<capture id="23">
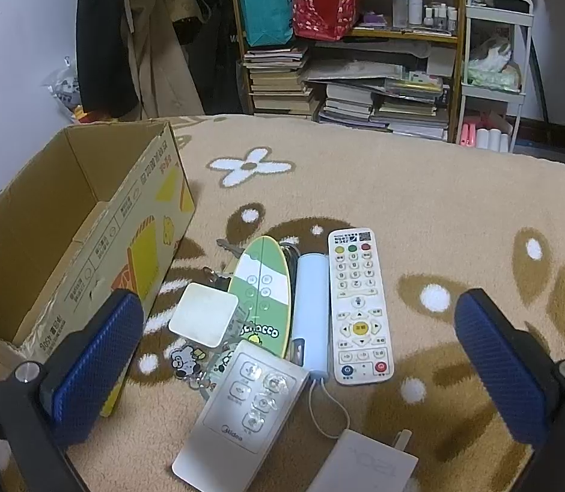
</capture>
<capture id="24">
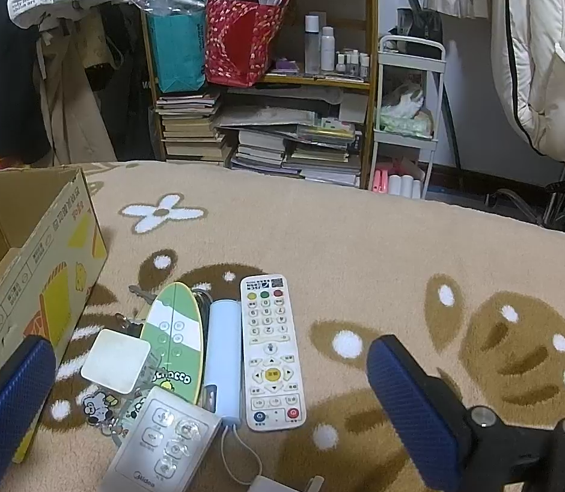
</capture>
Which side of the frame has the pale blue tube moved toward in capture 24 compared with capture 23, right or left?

left

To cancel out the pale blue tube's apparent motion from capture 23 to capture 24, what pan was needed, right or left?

left

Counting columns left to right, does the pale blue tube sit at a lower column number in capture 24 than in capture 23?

yes

